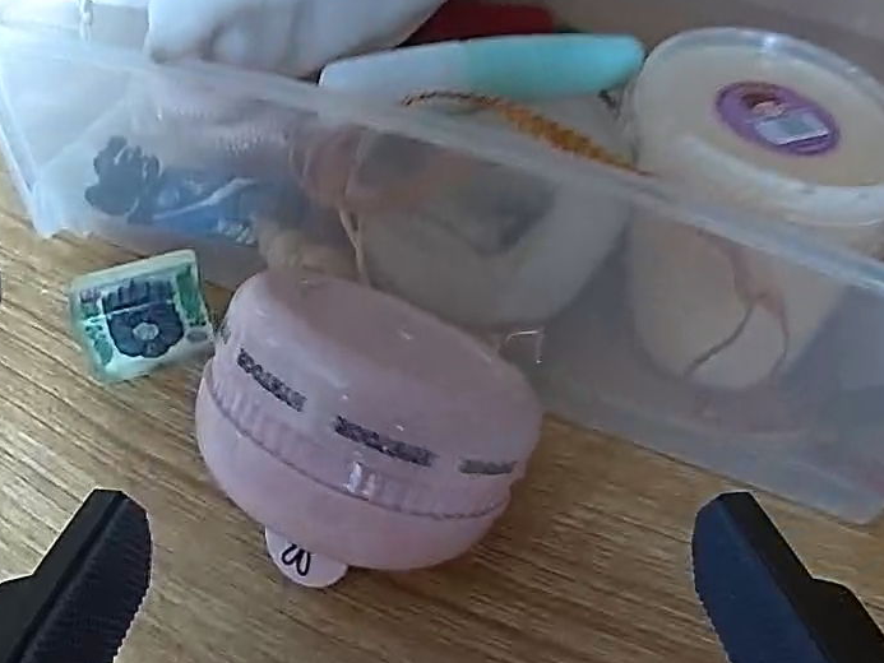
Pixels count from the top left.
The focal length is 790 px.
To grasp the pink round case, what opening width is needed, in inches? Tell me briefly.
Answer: 2.3 inches wide.
